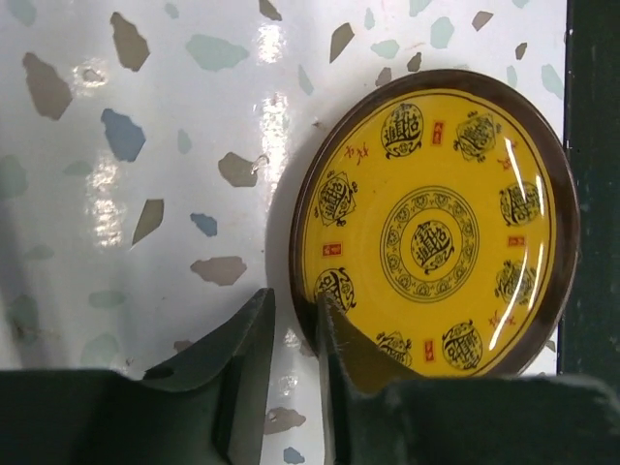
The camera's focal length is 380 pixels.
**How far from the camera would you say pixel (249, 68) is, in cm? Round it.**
15

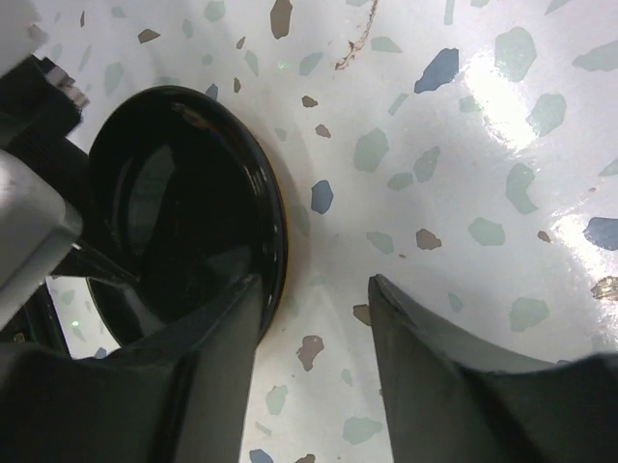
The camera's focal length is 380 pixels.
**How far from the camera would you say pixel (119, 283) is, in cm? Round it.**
20

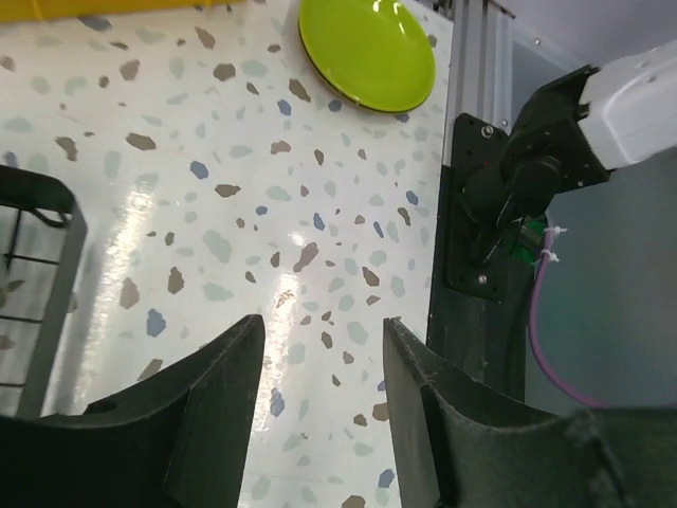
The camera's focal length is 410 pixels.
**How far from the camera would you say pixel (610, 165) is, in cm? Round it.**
28

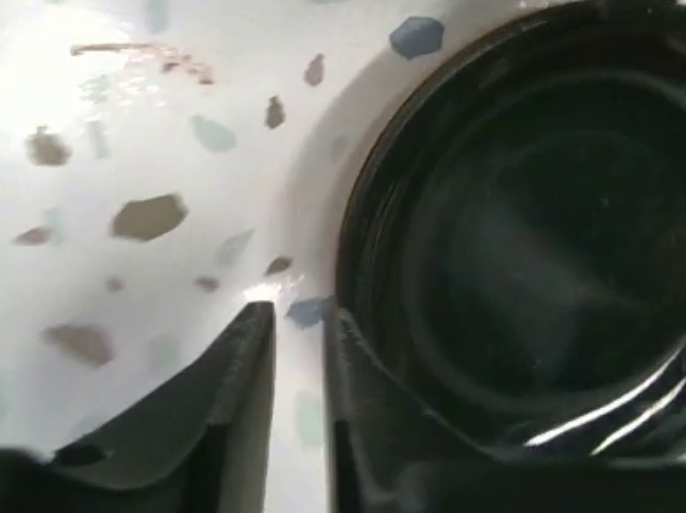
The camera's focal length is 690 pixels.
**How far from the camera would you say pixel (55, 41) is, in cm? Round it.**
18

